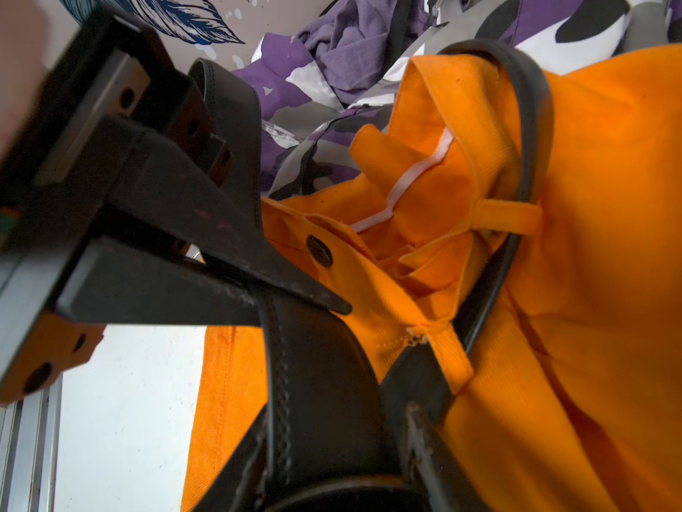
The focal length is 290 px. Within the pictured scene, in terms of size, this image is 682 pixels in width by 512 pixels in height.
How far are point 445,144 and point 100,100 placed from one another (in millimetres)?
170

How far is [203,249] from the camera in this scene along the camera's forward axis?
82 mm

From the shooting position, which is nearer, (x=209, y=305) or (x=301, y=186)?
(x=209, y=305)

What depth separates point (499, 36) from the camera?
245 millimetres

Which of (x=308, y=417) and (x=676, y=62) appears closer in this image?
(x=308, y=417)

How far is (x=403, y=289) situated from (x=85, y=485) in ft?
0.987

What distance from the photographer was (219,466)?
0.206 meters

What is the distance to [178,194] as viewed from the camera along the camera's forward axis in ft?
0.256

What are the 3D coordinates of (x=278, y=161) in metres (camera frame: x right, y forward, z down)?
(-0.067, 0.307, -0.094)

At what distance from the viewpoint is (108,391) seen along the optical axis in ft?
0.901

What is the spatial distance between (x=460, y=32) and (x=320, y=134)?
0.157 meters

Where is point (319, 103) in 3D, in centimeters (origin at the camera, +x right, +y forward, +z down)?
(-2.6, 34.5, -17.1)

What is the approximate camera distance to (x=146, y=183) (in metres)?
0.074

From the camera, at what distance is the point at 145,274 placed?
0.075 metres

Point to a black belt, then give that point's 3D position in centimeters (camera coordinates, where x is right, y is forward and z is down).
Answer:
[314, 376], at (-0.7, 7.8, 3.1)

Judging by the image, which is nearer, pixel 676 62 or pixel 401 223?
pixel 676 62

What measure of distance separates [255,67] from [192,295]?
34.8 cm

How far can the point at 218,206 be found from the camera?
0.083 m
